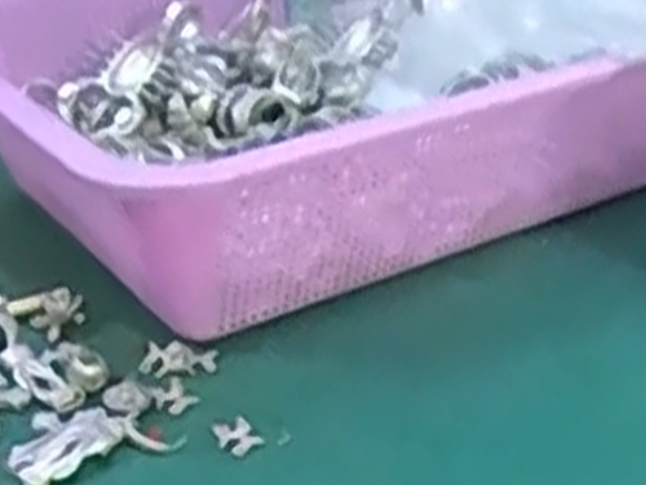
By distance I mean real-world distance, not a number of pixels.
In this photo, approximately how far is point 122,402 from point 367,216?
107mm

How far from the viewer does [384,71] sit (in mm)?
537

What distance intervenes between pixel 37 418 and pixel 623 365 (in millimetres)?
192

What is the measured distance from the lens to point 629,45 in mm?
443

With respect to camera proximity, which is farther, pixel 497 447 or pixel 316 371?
pixel 316 371

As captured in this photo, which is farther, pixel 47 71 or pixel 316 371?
pixel 47 71

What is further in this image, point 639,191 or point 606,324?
point 639,191

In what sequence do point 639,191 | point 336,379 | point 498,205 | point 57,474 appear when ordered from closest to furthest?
1. point 57,474
2. point 336,379
3. point 498,205
4. point 639,191

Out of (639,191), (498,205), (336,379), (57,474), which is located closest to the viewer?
(57,474)

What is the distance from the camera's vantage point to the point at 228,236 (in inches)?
15.46

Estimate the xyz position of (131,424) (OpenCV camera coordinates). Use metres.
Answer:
(-0.059, 0.057, 0.381)

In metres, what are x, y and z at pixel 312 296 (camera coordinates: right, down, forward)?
(-0.004, 0.019, 0.436)

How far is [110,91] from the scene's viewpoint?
0.521m

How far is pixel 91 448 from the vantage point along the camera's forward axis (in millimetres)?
370

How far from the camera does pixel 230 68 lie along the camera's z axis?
55.4cm

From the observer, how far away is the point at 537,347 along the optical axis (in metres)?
0.419

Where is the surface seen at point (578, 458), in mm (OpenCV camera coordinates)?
(78, 66, 365)

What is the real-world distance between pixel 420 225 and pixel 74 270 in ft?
0.423

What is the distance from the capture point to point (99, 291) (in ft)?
1.462

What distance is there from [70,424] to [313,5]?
28.3 cm

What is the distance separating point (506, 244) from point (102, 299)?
0.157 metres

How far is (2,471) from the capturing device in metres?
0.363

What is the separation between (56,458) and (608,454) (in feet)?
0.546
